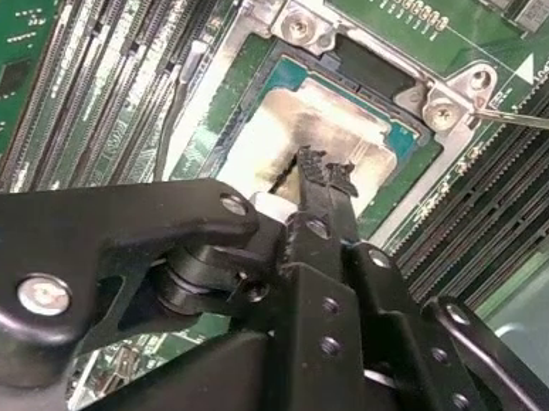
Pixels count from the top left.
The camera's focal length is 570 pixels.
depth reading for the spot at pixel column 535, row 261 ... 18.7 cm.
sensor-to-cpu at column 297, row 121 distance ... 15.5 cm.
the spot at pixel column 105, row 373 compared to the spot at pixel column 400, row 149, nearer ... The spot at pixel column 400, row 149.
